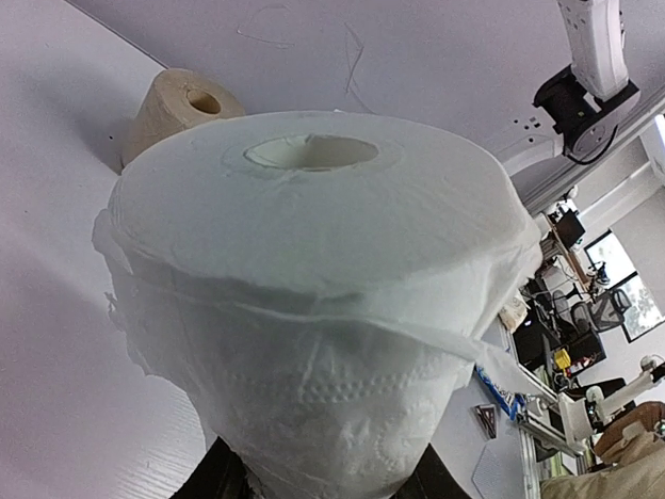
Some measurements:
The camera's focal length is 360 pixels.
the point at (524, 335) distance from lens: 73.5 in.
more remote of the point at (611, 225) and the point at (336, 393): The point at (611, 225).
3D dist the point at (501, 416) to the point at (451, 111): 22.2 in.
